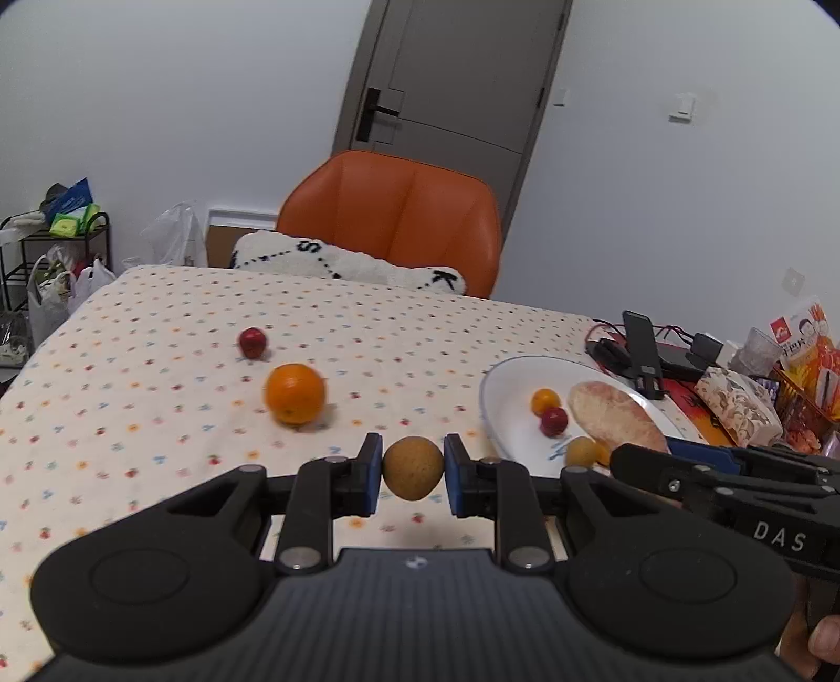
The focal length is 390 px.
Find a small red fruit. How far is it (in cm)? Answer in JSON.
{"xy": [252, 342], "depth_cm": 30.6}
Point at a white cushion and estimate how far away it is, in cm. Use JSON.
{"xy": [346, 263], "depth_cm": 74.1}
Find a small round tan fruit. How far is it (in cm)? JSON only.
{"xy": [411, 462], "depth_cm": 13.4}
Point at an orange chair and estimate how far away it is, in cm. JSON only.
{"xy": [393, 210], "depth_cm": 81.9}
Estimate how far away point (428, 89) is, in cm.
139.3
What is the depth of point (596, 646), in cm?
3.8
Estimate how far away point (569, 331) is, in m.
0.55
